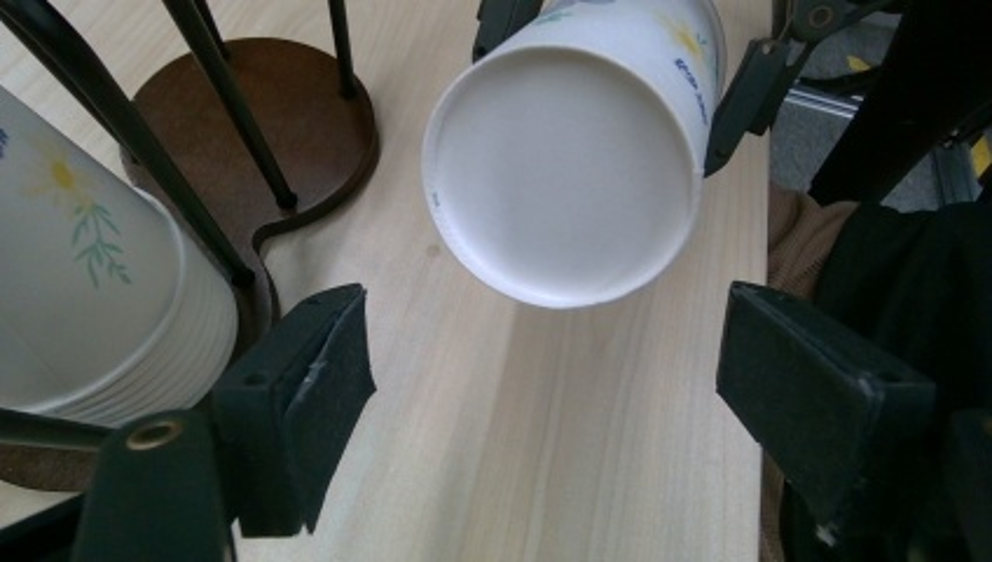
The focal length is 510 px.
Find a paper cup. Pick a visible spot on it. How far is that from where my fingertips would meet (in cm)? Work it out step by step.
Where the fingertips would meet: pixel (539, 314), depth ≈ 11.4 cm
Paper cup: pixel (567, 136), depth ≈ 9.3 cm
Ahead = object depth - fingertip depth = 9.3 - 11.4 = -2.1 cm
Right of the fingertips ≈ 0.3 cm
Down from the fingertips ≈ -3.4 cm
Distance = sqrt(ahead^2 + right^2 + down^2) = sqrt((-2.1)^2 + 0.3^2 + (-3.4)^2) = 4.0 cm
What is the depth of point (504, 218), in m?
0.11
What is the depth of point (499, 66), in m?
0.09
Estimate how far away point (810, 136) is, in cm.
115.6
